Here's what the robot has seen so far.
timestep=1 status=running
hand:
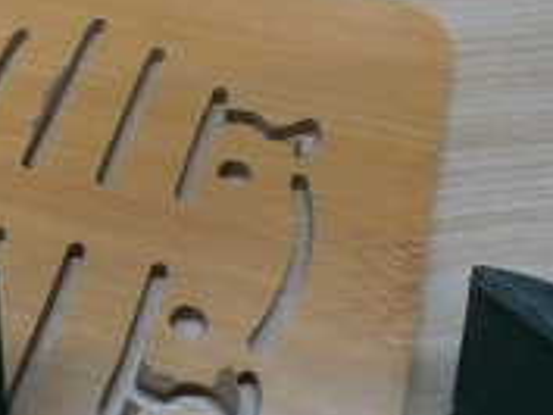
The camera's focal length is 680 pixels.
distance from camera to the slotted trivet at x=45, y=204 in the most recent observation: 122mm
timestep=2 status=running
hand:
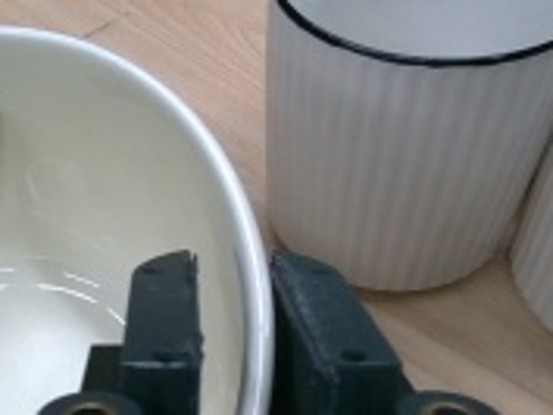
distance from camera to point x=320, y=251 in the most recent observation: 228mm
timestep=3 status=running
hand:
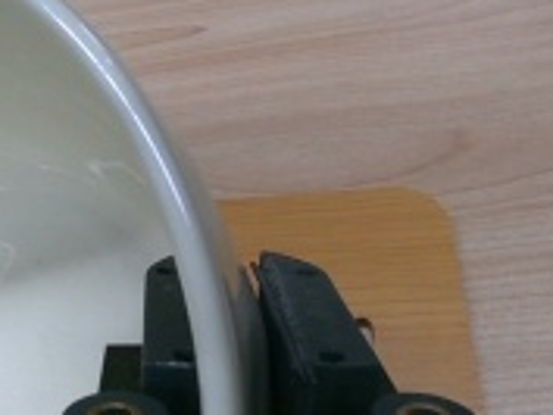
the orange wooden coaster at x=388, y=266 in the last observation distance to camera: 174mm
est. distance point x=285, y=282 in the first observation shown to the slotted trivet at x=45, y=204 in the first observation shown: 47mm
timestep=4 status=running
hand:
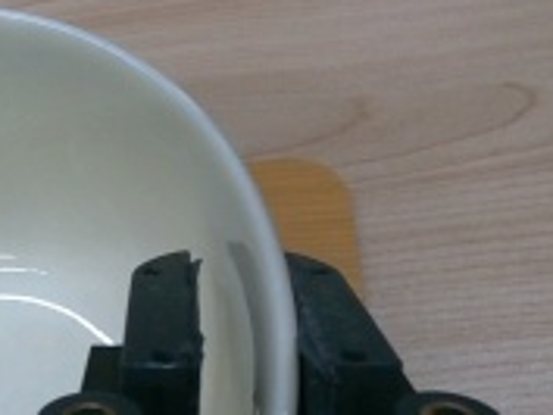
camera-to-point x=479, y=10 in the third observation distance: 226mm
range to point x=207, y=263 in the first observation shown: 119mm
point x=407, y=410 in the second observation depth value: 70mm
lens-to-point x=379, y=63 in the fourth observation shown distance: 194mm
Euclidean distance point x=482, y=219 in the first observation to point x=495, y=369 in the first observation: 49mm
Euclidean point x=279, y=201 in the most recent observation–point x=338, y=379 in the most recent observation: 98mm
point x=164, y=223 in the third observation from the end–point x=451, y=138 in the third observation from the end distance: 82mm
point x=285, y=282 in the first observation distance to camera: 119mm
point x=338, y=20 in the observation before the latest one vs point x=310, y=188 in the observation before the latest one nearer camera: point x=310, y=188 in the observation before the latest one
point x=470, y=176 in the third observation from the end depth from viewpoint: 193mm
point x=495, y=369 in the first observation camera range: 85mm
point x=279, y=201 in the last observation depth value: 167mm
